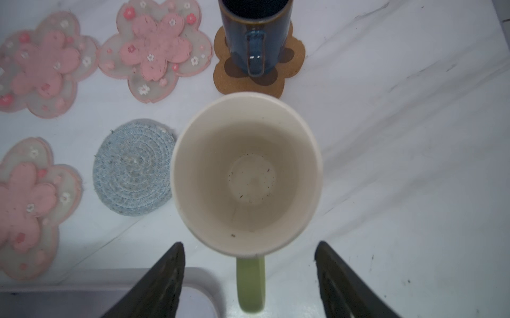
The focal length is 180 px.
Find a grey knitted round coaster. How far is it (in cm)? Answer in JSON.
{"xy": [132, 167], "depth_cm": 21.0}
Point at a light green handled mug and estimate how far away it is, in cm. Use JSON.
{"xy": [246, 170], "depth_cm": 19.3}
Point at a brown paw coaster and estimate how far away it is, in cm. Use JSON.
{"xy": [292, 52], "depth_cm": 22.3}
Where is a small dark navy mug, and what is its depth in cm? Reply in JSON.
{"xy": [255, 33], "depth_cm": 14.5}
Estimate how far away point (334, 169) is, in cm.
20.1
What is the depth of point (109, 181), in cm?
20.9
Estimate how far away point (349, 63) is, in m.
0.22
